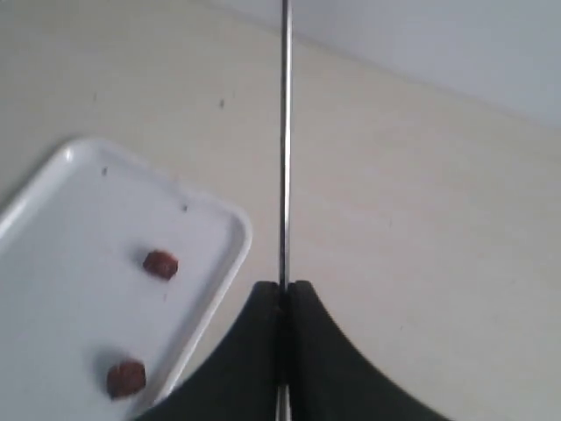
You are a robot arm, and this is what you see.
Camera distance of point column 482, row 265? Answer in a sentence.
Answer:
The range from the camera to point column 482, row 265 is 36.1 cm.
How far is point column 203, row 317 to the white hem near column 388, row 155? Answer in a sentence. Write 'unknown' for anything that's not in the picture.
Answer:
unknown
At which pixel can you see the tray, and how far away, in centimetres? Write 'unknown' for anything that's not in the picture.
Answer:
column 79, row 245, 35.6 cm
